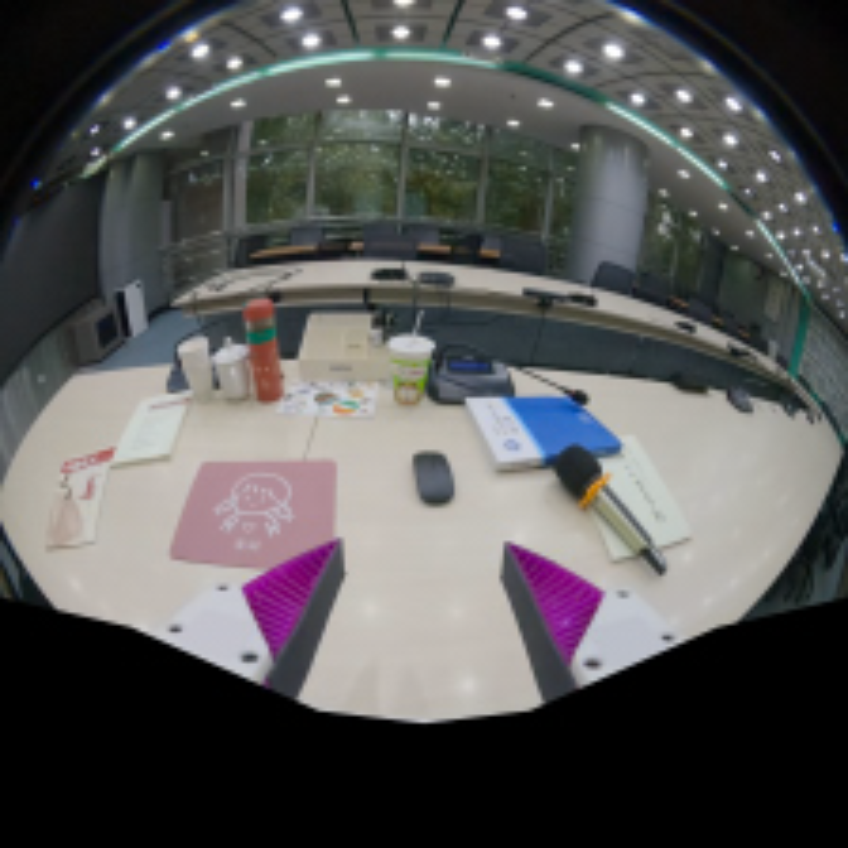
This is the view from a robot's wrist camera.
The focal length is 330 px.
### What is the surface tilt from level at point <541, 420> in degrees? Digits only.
2

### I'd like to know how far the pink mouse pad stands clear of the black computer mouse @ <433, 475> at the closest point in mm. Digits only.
126

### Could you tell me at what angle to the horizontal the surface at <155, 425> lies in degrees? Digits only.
0

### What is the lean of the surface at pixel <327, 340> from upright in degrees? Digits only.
60

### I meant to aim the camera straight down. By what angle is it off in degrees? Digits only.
54

